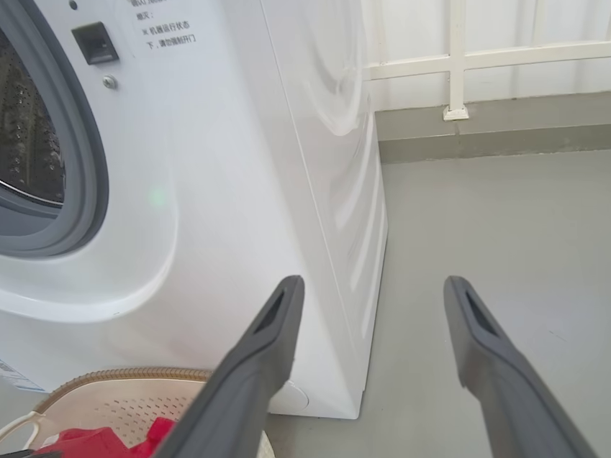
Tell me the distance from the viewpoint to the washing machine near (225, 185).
It's roughly 264 millimetres from the lens.

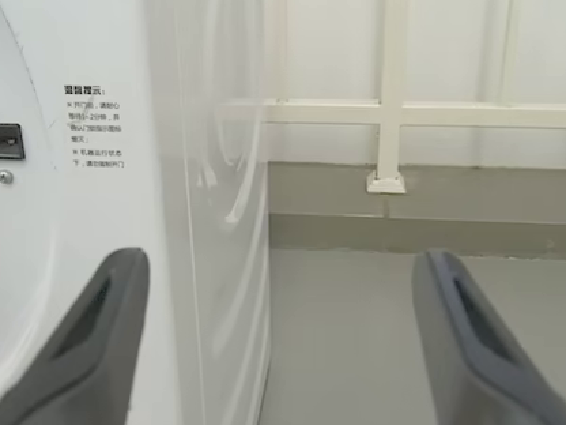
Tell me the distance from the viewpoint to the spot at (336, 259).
It's roughly 1265 millimetres from the lens.

